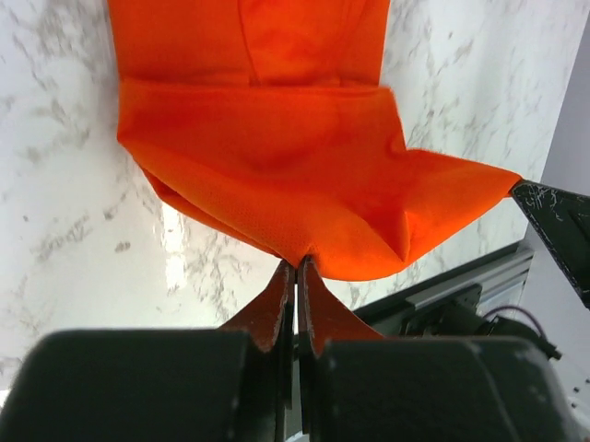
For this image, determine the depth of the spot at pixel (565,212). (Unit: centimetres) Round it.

23 cm

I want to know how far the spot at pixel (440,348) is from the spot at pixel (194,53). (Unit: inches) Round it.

10 in

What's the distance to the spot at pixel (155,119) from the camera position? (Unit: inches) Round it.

9 in

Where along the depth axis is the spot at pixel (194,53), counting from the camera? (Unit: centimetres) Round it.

24 cm

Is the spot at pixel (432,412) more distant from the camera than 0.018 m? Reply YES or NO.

YES

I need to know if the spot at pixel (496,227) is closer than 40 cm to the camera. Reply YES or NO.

NO

